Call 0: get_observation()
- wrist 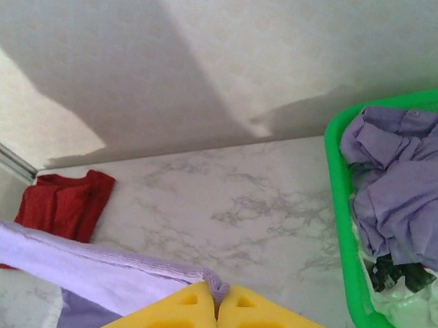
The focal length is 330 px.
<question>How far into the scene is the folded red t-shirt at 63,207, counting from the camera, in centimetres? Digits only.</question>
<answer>74.7</answer>
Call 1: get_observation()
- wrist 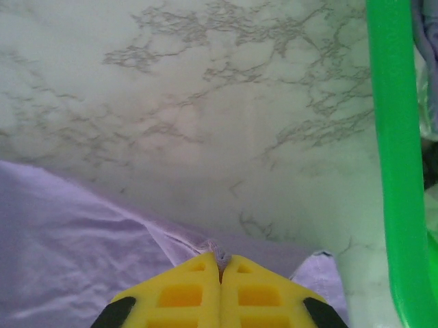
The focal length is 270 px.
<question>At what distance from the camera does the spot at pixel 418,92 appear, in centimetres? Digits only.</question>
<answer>13.8</answer>
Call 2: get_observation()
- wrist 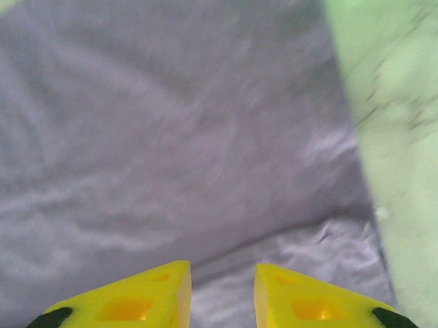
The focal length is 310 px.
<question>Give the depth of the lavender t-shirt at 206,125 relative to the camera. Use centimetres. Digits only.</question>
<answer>17.8</answer>
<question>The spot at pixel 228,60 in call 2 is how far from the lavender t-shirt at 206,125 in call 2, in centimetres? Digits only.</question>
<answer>3.8</answer>
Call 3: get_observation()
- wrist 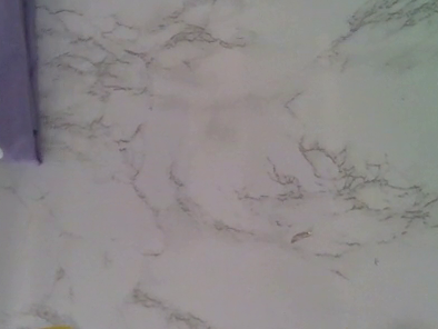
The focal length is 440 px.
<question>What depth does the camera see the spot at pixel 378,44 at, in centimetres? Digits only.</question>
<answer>26.4</answer>
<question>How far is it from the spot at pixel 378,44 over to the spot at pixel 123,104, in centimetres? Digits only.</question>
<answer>19.0</answer>
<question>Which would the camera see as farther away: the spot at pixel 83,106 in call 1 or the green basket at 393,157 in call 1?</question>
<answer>spot at pixel 83,106 in call 1</answer>
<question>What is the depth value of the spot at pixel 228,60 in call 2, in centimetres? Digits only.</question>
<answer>16.8</answer>
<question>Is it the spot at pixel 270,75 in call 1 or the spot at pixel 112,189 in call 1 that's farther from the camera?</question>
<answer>spot at pixel 112,189 in call 1</answer>
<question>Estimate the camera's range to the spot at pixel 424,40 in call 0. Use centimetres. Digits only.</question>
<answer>48.5</answer>
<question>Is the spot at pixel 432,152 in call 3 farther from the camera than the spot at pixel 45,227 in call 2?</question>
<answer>Yes.</answer>
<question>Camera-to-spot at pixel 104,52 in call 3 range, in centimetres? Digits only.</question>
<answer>35.3</answer>
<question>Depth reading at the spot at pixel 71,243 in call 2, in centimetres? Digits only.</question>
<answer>20.7</answer>
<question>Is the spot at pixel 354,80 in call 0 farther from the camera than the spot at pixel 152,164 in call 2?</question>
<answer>Yes.</answer>
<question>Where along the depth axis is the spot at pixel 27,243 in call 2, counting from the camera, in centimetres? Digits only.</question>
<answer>21.1</answer>
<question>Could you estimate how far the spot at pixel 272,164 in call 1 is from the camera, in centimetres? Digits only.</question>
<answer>23.4</answer>
